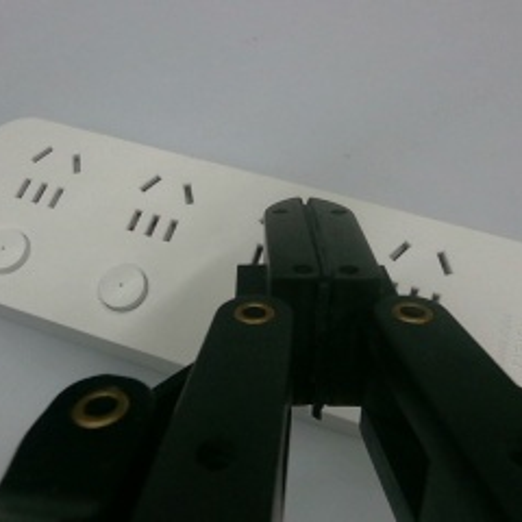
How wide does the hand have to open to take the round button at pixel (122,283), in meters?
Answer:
0.015 m
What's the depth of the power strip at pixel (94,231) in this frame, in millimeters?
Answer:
153 mm
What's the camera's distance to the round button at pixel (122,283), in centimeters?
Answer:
14.3 cm
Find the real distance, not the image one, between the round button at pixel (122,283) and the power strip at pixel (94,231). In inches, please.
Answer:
0.9 in
